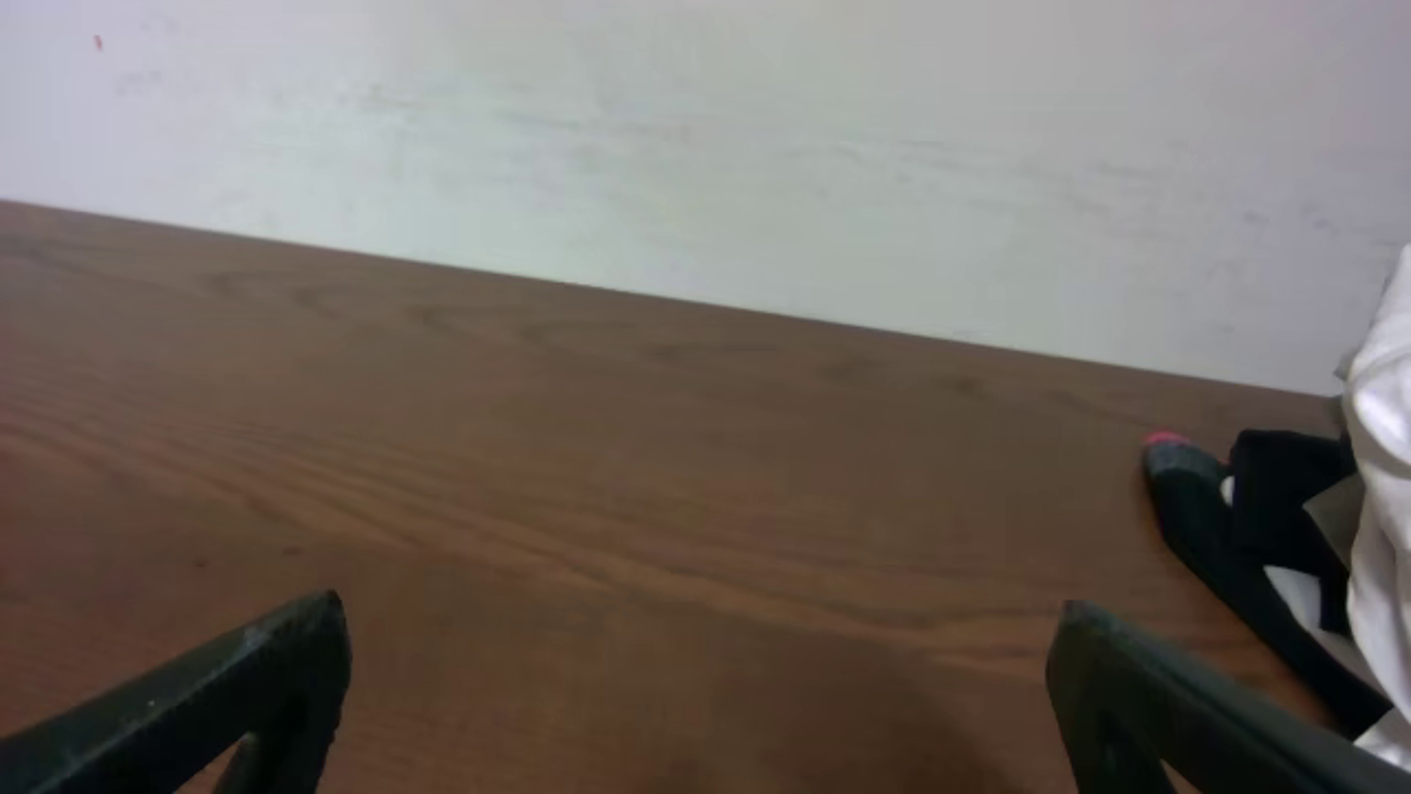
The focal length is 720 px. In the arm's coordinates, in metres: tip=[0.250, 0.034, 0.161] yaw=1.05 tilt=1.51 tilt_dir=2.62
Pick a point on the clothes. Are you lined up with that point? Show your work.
Clothes: pixel (1372, 473)
Spot straight below the gripper: below the picture
Offset right in the picture: about 0.252 m
Offset up in the picture: about 0.155 m
Picture right, in the arm's axes = (cos(yaw), sin(yaw)) = (cos(1.05), sin(1.05)) = (0.498, 0.867)
Picture up, in the arm's axes = (-sin(yaw), cos(yaw)) = (-0.867, 0.498)
Move = offset right * picture right + offset up * picture up = 0.252 * (0.498, 0.867) + 0.155 * (-0.867, 0.498) = (-0.009, 0.296) m
Target = tip + move = (0.250, 0.034) + (-0.009, 0.296) = (0.241, 0.330) m
Length of the move = sqrt((-0.009)^2 + 0.296^2) = 0.296 m
Lined up (within 0.02 m)? 0.296 >= 0.02, so no
